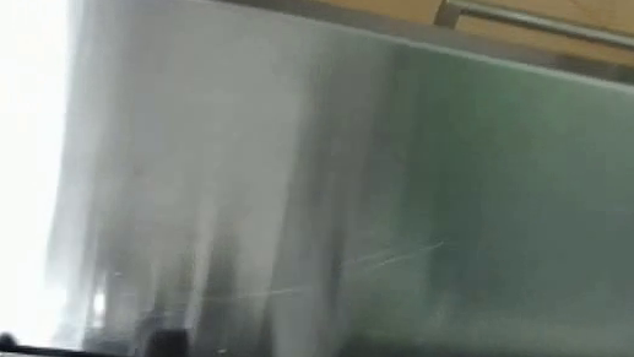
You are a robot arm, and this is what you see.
**Question:** Give me the depth of pixel [346, 189]. In centimeters, please.
**Answer:** 53.5

**Question:** depth from camera for pixel [505, 342]
In centimeters, please.
**Answer:** 61.6

**Question:** What's the range from the camera to pixel [7, 274], in centimeters?
**Answer:** 52.4

